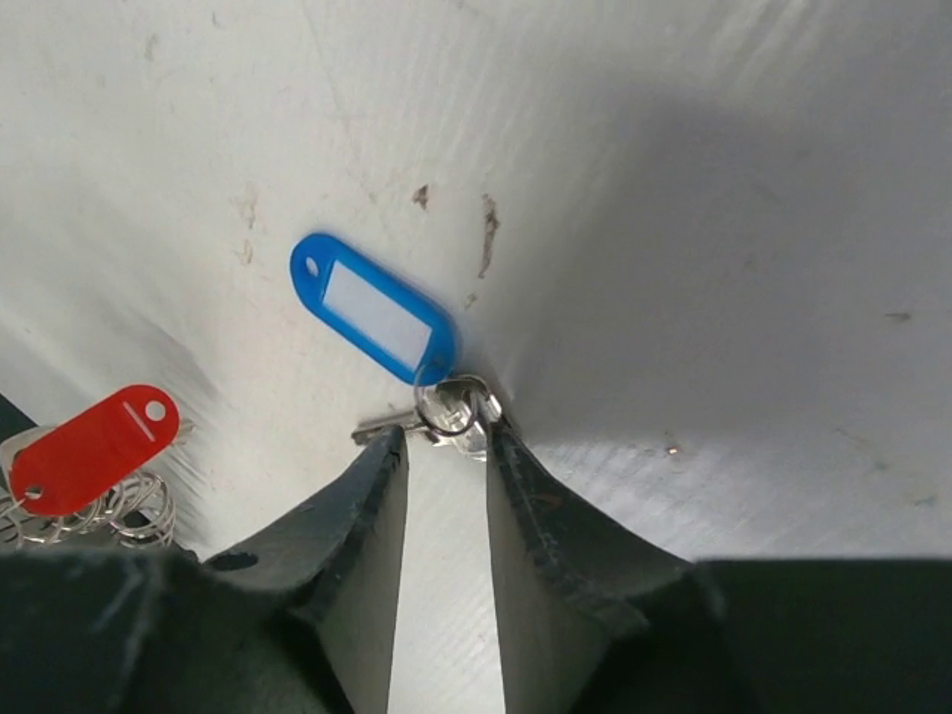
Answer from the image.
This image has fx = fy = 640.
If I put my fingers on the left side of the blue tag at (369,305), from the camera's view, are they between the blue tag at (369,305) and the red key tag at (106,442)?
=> yes
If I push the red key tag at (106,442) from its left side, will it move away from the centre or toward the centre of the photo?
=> toward the centre
